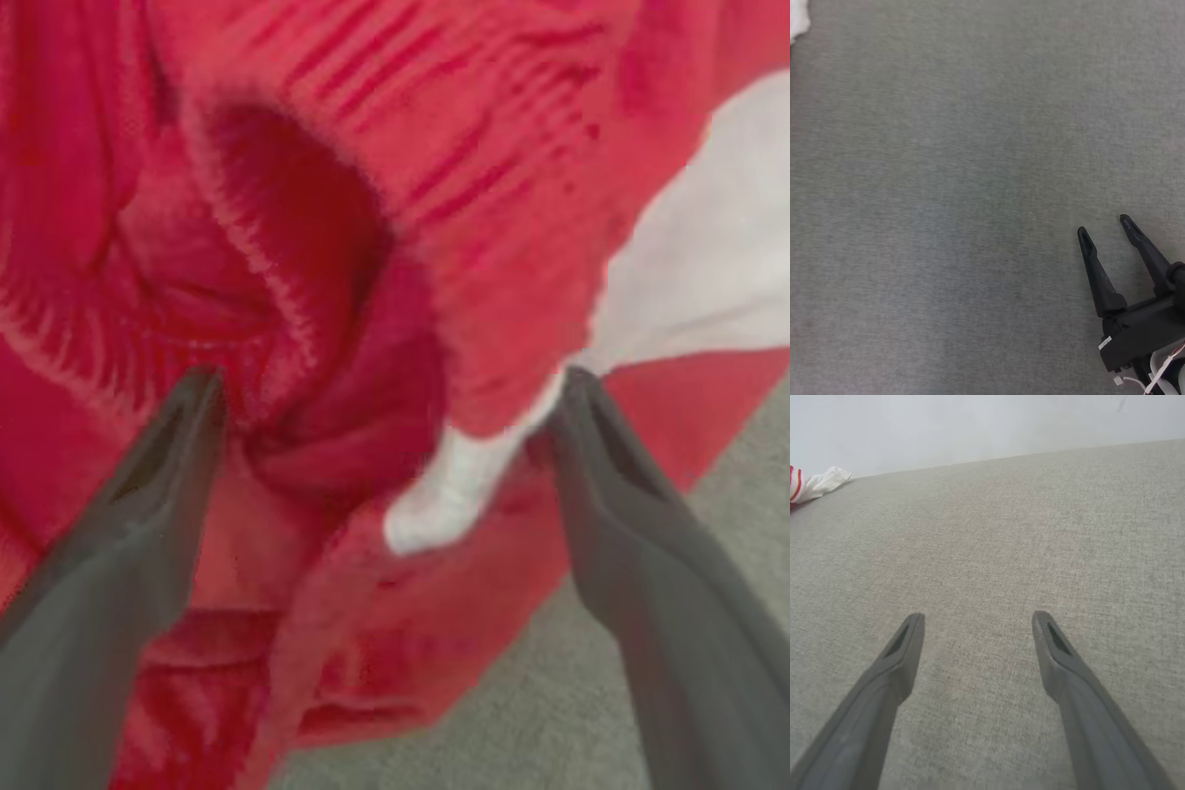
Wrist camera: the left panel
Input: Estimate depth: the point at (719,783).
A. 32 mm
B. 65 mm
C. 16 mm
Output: B.
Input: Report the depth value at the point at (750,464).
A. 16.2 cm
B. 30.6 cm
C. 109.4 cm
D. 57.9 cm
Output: A.
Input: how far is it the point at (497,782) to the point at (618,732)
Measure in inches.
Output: 0.9 in.
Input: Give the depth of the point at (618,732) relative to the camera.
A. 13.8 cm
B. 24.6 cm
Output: A.
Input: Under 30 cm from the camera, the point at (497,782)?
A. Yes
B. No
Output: A.
